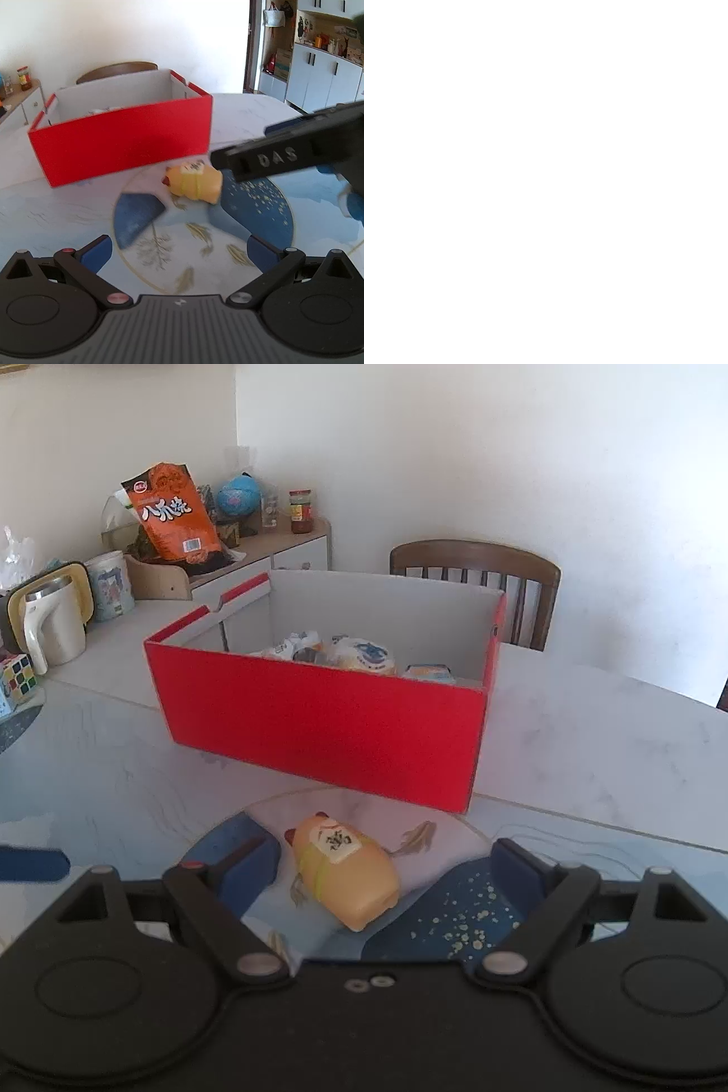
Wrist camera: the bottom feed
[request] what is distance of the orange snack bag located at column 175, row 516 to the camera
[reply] ~69.1 cm
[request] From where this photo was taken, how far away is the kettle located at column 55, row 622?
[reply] ~50.7 cm
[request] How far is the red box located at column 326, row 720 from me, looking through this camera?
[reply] ~28.4 cm
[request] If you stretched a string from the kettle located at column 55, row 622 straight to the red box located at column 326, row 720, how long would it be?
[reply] ~53.8 cm
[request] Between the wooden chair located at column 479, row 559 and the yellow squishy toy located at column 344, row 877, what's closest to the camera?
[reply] the yellow squishy toy
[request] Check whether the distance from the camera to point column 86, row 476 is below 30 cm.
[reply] no
